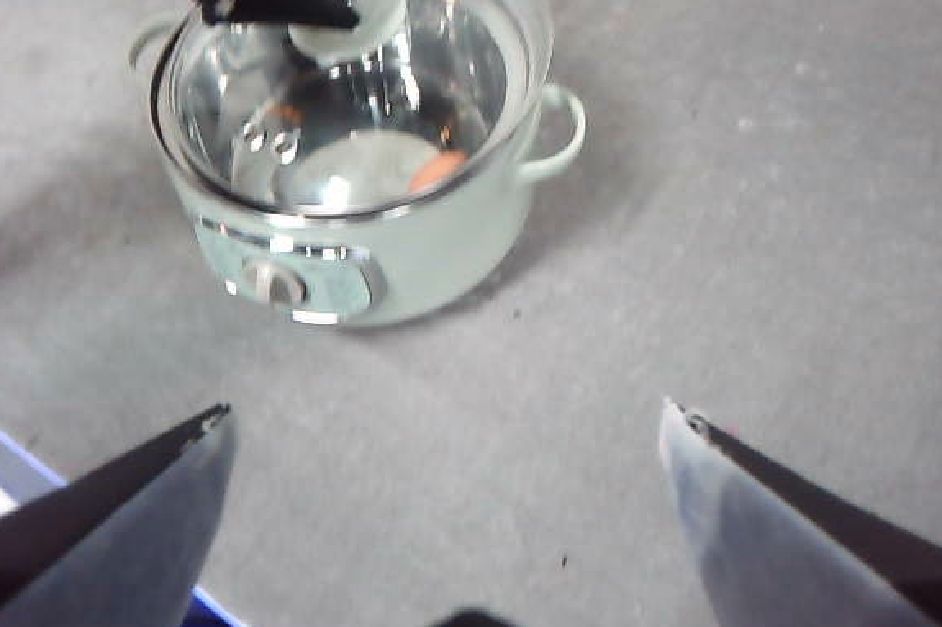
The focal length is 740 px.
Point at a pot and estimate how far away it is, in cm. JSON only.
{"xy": [354, 169], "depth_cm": 56.7}
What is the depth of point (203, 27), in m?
0.492
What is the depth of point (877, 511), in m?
0.440
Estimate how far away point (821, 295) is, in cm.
51.7
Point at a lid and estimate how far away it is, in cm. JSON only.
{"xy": [303, 120], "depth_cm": 56.5}
